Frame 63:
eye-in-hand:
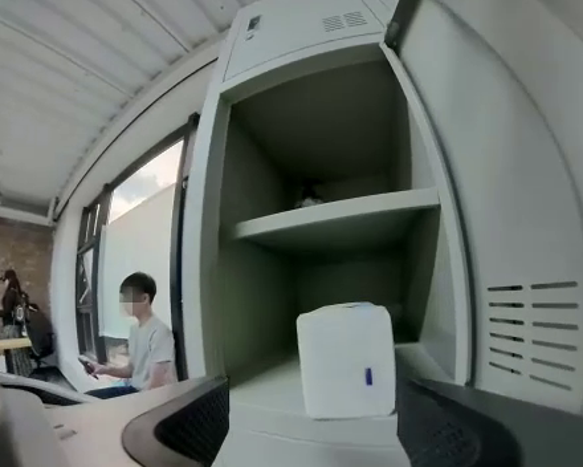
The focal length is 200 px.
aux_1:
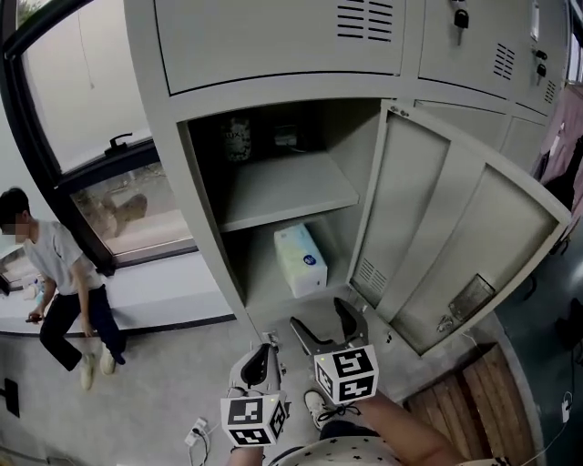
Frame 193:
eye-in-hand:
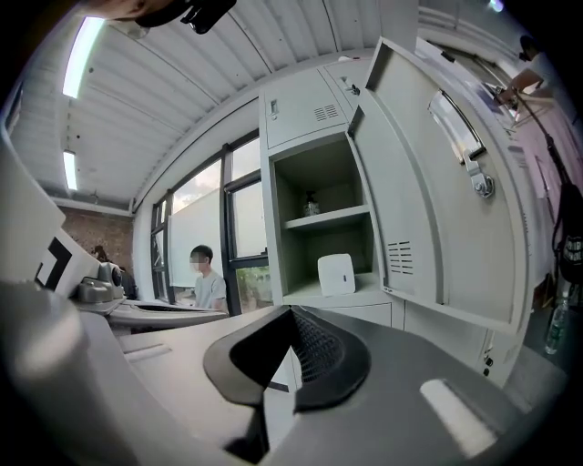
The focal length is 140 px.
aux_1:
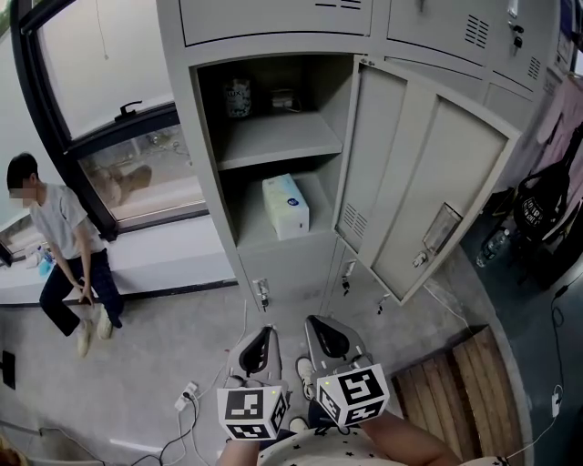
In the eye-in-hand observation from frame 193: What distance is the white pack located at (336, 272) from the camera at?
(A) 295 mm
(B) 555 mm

A

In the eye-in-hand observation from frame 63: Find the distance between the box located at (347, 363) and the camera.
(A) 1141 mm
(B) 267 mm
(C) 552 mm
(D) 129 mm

D

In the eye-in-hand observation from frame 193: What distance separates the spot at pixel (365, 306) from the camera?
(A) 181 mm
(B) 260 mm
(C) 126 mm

B

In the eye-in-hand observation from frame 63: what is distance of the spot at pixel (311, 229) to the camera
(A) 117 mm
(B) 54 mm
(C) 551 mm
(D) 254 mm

D

